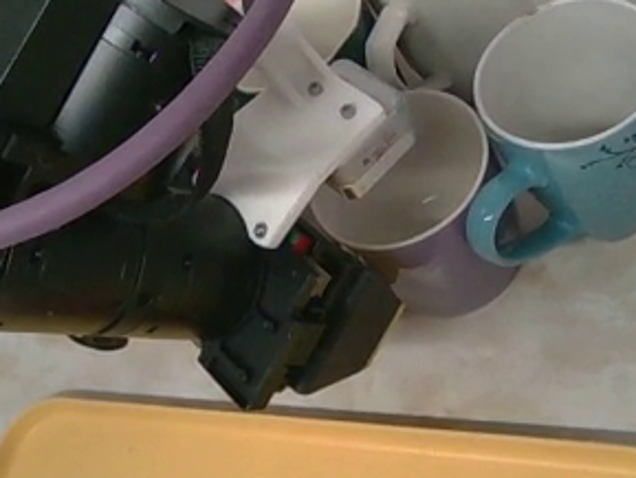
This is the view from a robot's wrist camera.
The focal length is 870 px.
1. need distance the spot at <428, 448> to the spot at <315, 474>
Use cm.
5.8 cm
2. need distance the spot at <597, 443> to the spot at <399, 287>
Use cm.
11.2 cm
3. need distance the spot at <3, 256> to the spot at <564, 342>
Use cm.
26.5 cm
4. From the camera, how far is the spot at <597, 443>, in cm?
36.9 cm
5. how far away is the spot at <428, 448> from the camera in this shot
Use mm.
407 mm
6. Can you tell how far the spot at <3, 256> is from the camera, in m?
0.247 m
